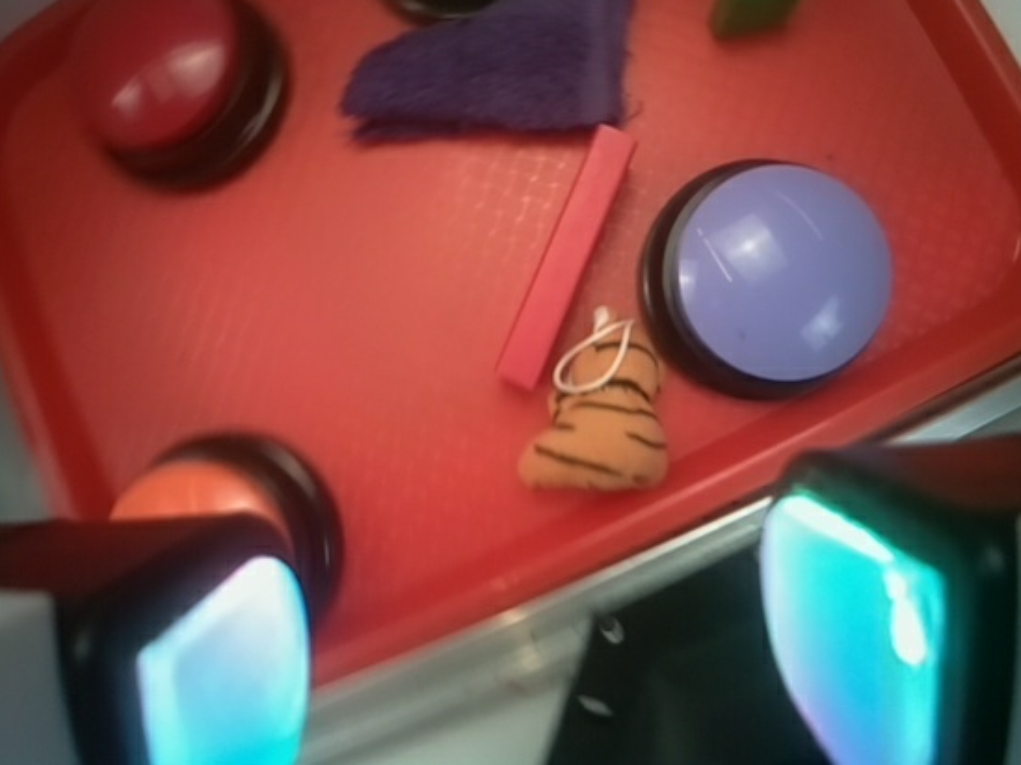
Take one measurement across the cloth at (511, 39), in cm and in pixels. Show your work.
True size ≈ 9.1 cm
Edge pixels: (379, 46), (628, 34)
Size in the image = √((628 − 379)² + (46 − 34)²) = 249 px
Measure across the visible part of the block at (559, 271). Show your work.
True size ≈ 9.3 cm
Edge pixels: (513, 385), (618, 130)
Size in the image = √((618 − 513)² + (385 − 130)²) = 276 px
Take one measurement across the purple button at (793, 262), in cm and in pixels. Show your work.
True size ≈ 8.0 cm
Edge pixels: (653, 333), (876, 221)
Size in the image = √((876 − 653)² + (333 − 221)²) = 250 px
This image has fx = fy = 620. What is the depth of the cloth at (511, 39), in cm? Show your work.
Distance = focal length × true size ÷ size in the image = 620 × 9.1 ÷ 249 = 22.7 cm
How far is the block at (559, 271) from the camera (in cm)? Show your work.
Distance = focal length × true size ÷ size in the image = 620 × 9.3 ÷ 276 = 20.9 cm
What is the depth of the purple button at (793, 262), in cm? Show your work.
Distance = focal length × true size ÷ size in the image = 620 × 8.0 ÷ 250 = 19.8 cm
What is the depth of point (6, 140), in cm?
24.8
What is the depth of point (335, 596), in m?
0.223
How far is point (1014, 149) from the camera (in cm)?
22.2
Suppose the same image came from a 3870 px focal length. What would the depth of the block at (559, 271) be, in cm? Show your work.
Distance = focal length × true size ÷ size in the image = 3870 × 9.3 ÷ 276 = 130.4 cm
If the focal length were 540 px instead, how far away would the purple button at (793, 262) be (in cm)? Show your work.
Distance = focal length × true size ÷ size in the image = 540 × 8.0 ÷ 250 = 17.3 cm
